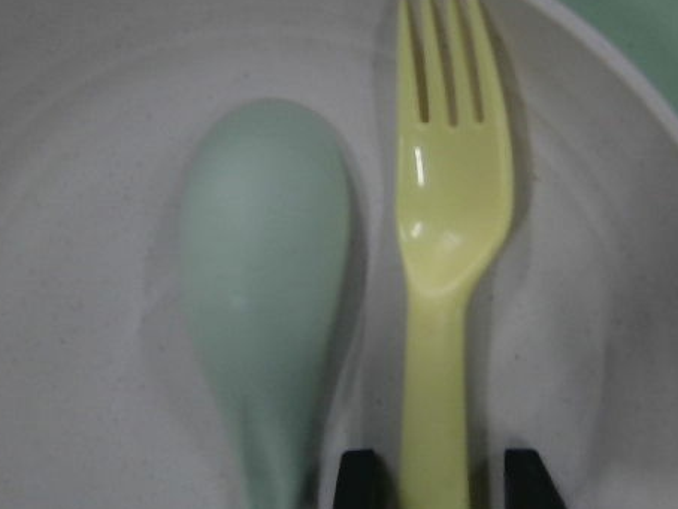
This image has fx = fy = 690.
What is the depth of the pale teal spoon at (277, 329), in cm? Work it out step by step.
Actual span ≈ 3.6 cm
Edge pixels: (190, 334), (351, 325)
Span in pixels = sqrt((351 - 190)^2 + (334 - 325)^2) = 161 px
Distance = focal length * actual span / span in pixels = 690 * 3.6 / 161 = 15.4 cm
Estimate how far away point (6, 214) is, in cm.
15.2
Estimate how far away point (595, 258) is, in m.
0.144
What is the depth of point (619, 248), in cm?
14.1
